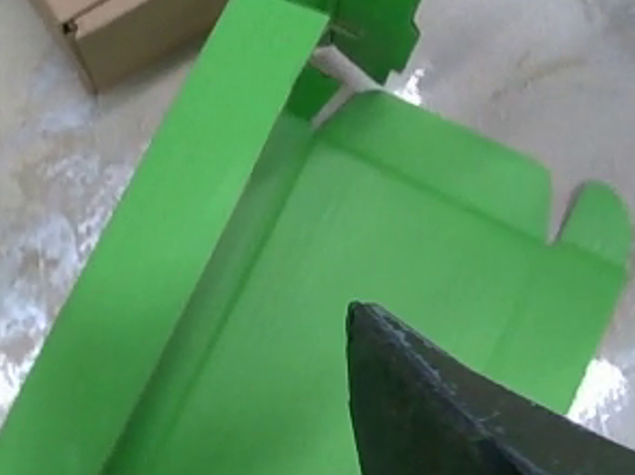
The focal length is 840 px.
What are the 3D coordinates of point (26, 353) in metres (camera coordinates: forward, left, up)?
(0.246, 0.087, -0.035)

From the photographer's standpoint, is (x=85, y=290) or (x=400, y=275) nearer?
(x=85, y=290)

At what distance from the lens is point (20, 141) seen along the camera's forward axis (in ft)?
0.832

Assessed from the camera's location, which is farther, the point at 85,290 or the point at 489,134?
the point at 489,134

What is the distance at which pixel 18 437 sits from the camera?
166mm

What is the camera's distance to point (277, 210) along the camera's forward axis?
10.26 inches

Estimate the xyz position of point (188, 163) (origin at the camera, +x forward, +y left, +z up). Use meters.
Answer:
(0.175, 0.027, 0.016)

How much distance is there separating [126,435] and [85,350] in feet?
0.279

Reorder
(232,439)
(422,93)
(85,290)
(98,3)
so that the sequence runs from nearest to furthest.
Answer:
(85,290) → (98,3) → (232,439) → (422,93)

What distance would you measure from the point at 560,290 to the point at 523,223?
0.023 metres

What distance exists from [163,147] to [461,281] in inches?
4.73

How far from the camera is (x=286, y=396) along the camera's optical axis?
0.832ft

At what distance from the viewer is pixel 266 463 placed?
0.822ft

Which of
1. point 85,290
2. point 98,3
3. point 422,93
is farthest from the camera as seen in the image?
point 422,93

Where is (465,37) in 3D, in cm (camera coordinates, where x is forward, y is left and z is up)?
(27.5, -4.7, 6.4)

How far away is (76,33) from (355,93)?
0.094 m

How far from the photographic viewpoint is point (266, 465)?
0.250 meters

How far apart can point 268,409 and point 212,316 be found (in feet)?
0.104

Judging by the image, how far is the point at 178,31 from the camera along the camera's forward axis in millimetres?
247

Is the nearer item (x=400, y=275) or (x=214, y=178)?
(x=214, y=178)

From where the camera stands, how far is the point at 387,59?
236 mm

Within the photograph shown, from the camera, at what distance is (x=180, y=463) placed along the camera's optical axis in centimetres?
24.7

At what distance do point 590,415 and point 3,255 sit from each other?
0.182 metres
